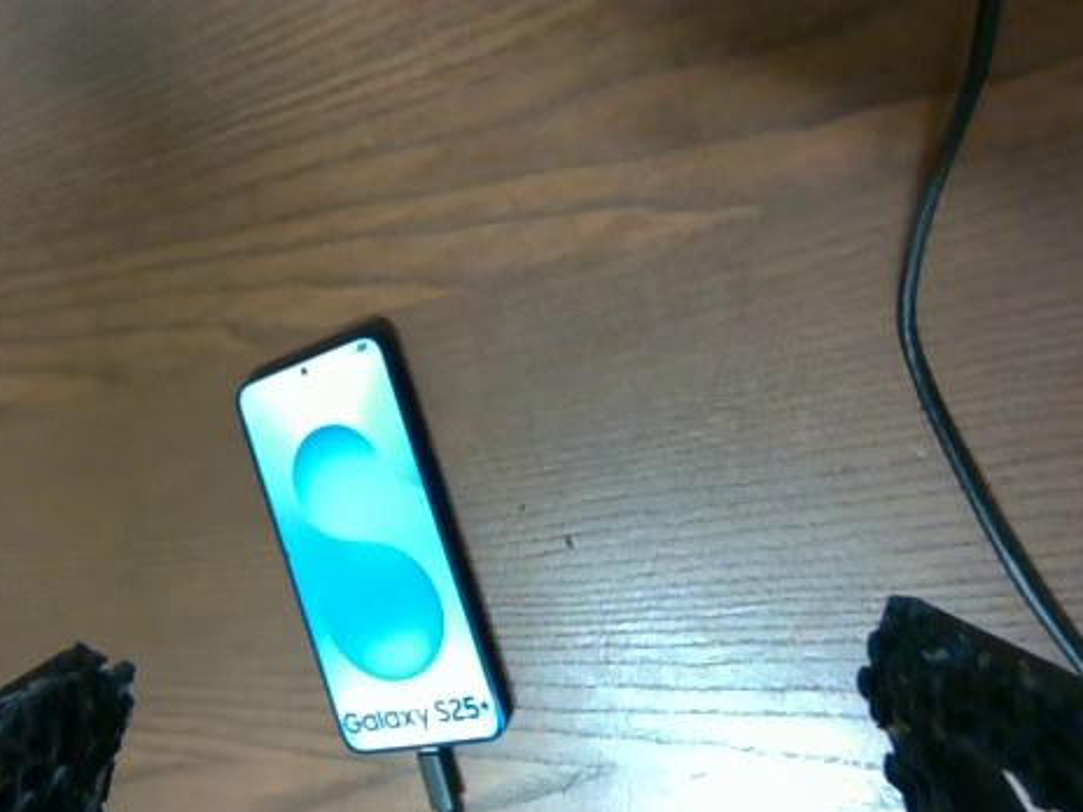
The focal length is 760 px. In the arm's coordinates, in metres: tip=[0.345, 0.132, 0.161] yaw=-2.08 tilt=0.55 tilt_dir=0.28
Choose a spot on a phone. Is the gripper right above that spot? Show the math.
Phone: pixel (332, 416)
Going straight down, the gripper lands at: (671, 500)
Gap right in the picture: about -0.125 m
Gap up in the picture: about 0.025 m
Picture right, in the arm's axes = (cos(yaw), sin(yaw)) = (cos(-2.08), sin(-2.08)) = (-0.487, -0.873)
Picture up, in the arm's axes = (-sin(yaw), cos(yaw)) = (0.873, -0.487)
Move = gap right * picture right + gap up * picture up = -0.125 * (-0.487, -0.873) + 0.025 * (0.873, -0.487) = (0.083, 0.097) m
Goal = tip + move = (0.345, 0.132) + (0.083, 0.097) = (0.428, 0.229) m
Distance to move = sqrt(0.083^2 + 0.097^2) = 0.128 m
Lined up (within 0.02 m)? 0.128 >= 0.02, so no
